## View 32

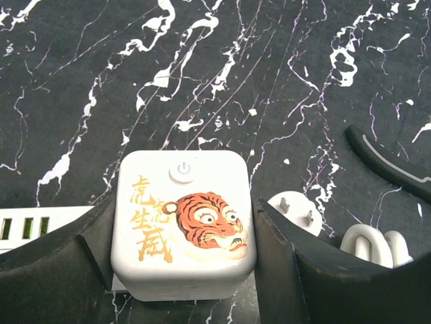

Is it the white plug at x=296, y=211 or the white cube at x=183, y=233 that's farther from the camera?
white plug

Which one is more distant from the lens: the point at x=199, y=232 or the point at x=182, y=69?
point at x=182, y=69

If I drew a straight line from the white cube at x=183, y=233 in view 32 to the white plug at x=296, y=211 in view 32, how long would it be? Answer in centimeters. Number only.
9.2

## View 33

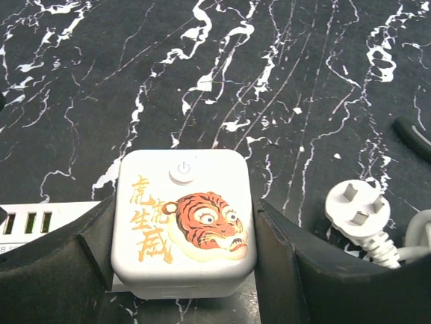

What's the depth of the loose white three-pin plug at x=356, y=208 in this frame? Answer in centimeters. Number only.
19.0

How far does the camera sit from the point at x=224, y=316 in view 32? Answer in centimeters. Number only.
20.1

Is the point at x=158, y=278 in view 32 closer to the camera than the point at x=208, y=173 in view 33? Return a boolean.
True

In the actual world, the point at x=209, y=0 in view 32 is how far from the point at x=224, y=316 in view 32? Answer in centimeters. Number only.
27.3

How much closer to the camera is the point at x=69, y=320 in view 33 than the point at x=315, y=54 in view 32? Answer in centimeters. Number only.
20.5

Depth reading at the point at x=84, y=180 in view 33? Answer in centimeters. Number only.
23.1

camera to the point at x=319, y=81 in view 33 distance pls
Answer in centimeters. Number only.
28.1

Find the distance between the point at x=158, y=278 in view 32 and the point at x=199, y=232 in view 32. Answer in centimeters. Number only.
2.2

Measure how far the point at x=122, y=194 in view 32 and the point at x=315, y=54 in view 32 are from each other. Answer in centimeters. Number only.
23.3

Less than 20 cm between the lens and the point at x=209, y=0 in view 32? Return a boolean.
False

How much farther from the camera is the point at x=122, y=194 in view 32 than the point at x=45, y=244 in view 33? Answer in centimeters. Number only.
4.3

